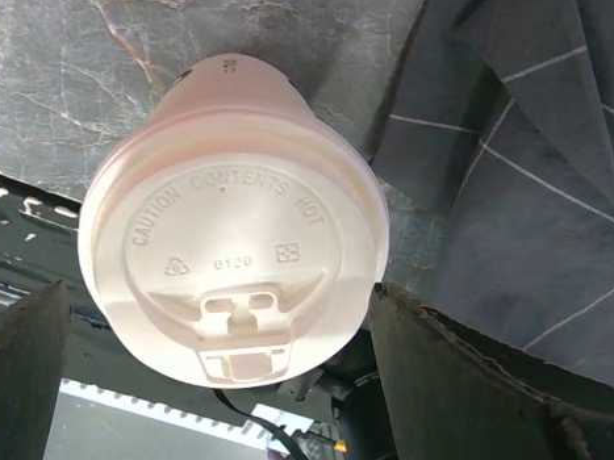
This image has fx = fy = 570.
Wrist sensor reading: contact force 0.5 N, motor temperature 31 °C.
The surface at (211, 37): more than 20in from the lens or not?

no

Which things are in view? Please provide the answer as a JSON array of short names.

["lidded paper cup", "dark cloth with pale lines", "grey marbled surface", "dark gripper fingers", "black cable"]

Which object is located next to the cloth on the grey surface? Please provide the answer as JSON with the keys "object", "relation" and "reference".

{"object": "lidded paper cup", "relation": "next to", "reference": "cloth"}

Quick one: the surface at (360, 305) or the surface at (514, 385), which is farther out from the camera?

the surface at (360, 305)

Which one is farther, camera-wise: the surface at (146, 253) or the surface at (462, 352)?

the surface at (146, 253)

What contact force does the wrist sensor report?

The wrist sensor reports a contact force of 0.5 N.

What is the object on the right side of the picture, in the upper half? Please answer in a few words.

A dark cloth with pale lines

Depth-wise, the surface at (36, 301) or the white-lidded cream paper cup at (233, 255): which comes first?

the surface at (36, 301)

